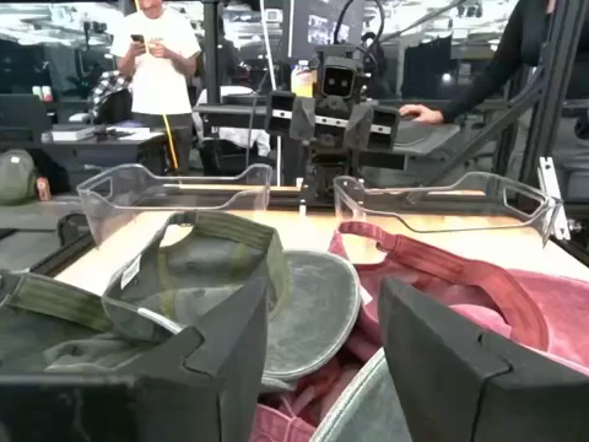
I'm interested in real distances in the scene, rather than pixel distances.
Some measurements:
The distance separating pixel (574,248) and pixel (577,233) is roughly 7.3in.
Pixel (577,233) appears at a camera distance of 29.8in.
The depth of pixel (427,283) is 17.7in.
